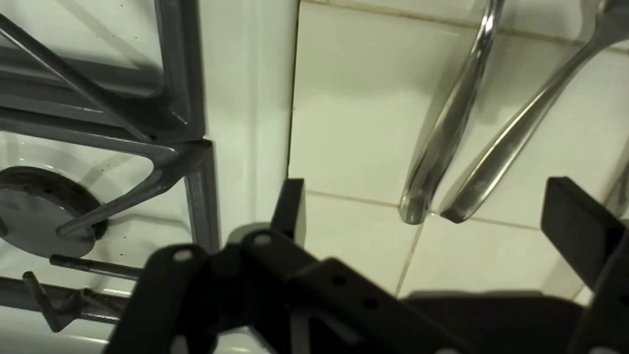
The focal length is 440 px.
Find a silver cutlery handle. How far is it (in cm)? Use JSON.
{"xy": [490, 166], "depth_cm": 23.1}
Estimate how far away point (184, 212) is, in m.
0.343
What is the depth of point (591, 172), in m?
0.228
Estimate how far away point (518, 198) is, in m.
0.245
